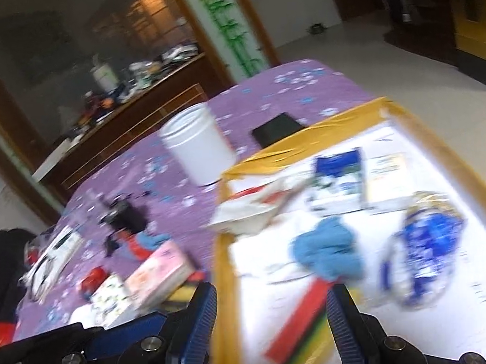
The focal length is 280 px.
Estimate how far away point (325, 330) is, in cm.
18.7
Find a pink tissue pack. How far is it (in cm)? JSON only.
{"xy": [159, 276], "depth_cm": 27.7}
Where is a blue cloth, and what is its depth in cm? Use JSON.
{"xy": [327, 250], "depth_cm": 20.7}
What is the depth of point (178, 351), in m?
0.070
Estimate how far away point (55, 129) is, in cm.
133.2
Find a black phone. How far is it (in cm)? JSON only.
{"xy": [277, 128], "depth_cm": 46.2}
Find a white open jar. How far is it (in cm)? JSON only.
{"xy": [196, 149], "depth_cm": 40.0}
